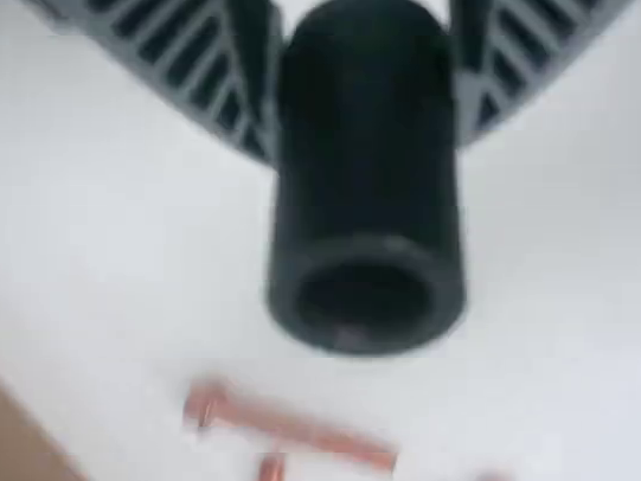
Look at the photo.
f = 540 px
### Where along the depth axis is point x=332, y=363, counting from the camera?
30.7 centimeters

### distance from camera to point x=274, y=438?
28.4 centimeters

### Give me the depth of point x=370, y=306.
12.1 centimeters

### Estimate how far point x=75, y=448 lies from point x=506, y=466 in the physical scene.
22.6 centimeters

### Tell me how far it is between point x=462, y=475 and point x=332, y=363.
8.9 centimeters

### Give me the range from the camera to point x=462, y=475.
28.8 centimeters

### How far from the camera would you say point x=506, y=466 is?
29.2 centimeters

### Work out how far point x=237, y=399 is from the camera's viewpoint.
29.1 centimeters

